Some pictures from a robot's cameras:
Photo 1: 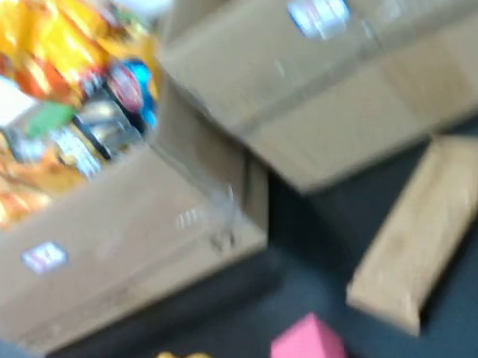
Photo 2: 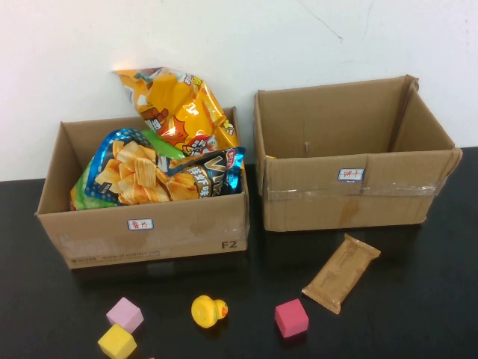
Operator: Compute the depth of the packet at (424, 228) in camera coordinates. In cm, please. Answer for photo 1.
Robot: 43.1 cm
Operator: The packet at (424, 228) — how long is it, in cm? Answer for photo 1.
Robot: 14.4 cm
